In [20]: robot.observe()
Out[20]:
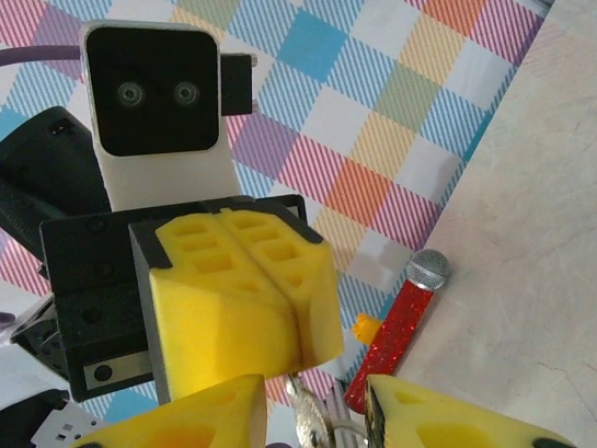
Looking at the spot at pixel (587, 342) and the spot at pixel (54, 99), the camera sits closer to the spot at pixel (587, 342).
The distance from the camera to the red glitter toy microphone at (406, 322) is 53.5 centimetres.
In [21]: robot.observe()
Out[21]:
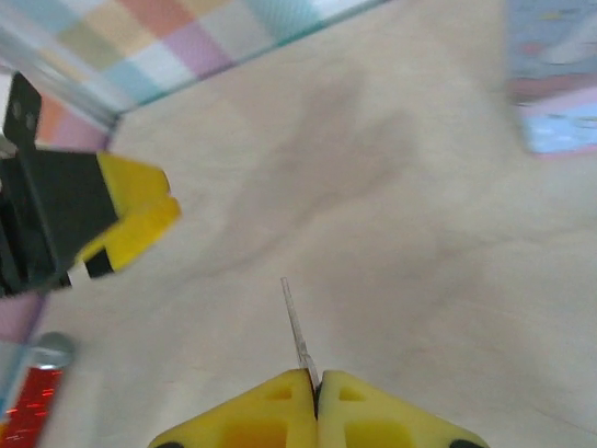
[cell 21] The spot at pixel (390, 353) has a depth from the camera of 34.1 centimetres.
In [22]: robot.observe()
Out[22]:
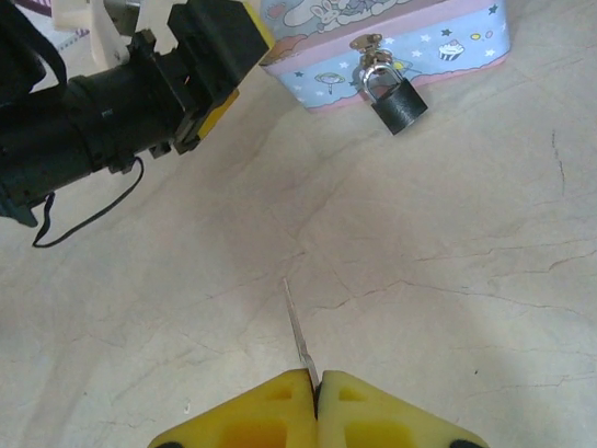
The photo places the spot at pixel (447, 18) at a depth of 26.9 centimetres.
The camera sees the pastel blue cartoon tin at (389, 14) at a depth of 27.8 centimetres.
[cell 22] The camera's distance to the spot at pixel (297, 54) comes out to 30.8 centimetres.
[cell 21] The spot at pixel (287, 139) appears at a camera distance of 53.1 centimetres.
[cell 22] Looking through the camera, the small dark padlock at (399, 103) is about 30.3 centimetres away.
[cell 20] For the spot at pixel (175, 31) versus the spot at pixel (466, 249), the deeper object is the spot at pixel (466, 249).
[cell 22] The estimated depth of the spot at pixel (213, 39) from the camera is 27.0 centimetres.
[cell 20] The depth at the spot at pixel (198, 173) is 16.7 centimetres.
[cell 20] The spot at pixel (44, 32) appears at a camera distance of 67.1 centimetres.
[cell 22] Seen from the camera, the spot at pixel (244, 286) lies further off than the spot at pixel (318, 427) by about 29.2 centimetres.
